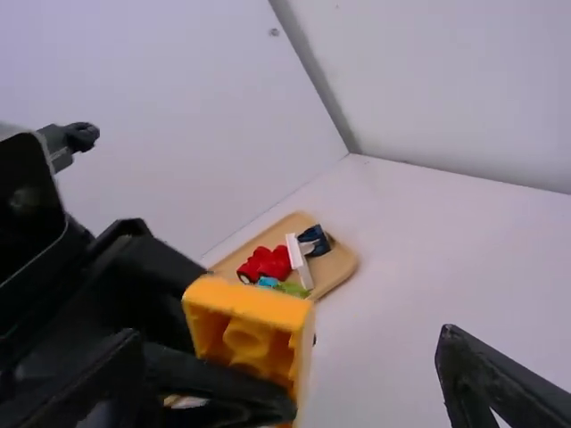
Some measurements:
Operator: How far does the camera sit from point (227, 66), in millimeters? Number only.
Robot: 694
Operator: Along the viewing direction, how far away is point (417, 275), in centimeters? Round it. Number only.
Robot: 37
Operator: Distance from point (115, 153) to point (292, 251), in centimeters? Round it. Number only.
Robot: 42
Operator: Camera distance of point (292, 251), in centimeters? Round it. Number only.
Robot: 47
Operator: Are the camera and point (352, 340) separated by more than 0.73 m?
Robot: no
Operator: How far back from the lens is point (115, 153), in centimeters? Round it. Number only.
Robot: 66
